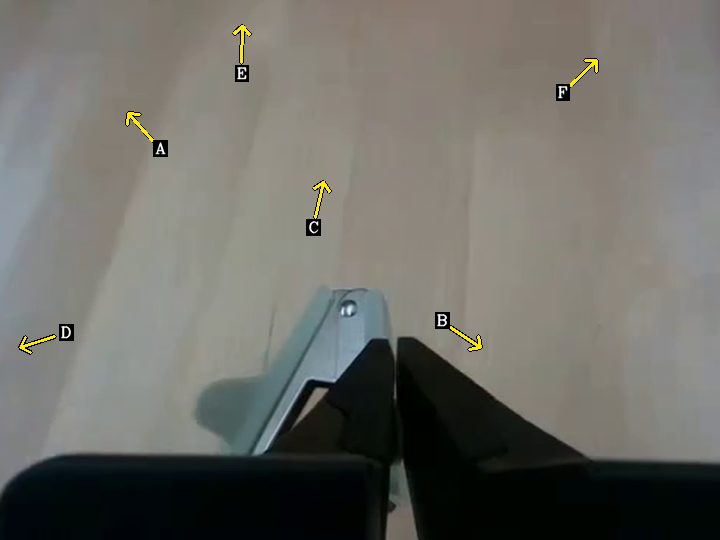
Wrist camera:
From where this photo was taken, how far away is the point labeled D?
The depth is 18.3cm.

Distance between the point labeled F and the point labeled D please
Approximately 25.9cm.

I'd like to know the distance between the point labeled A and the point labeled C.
They're about 10.8cm apart.

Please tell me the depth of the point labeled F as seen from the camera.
Approximately 20.4cm.

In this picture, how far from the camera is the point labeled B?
About 16.1cm from the camera.

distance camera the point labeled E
Close to 24.2cm.

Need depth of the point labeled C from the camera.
Looks like 19.6cm.

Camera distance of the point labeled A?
About 22.8cm.

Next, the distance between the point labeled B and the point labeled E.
The distance is about 19.6cm.

